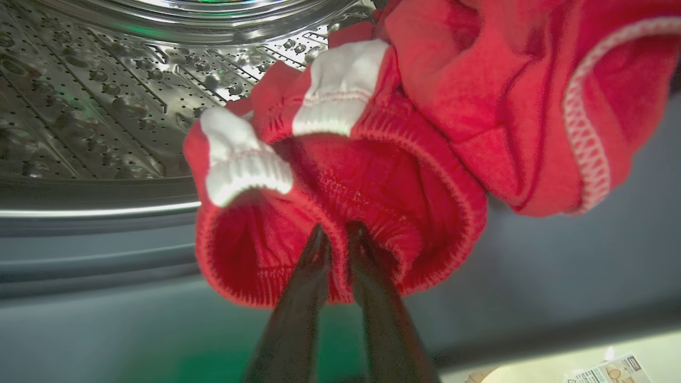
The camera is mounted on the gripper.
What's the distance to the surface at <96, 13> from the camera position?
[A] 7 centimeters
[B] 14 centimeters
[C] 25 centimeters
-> [C]
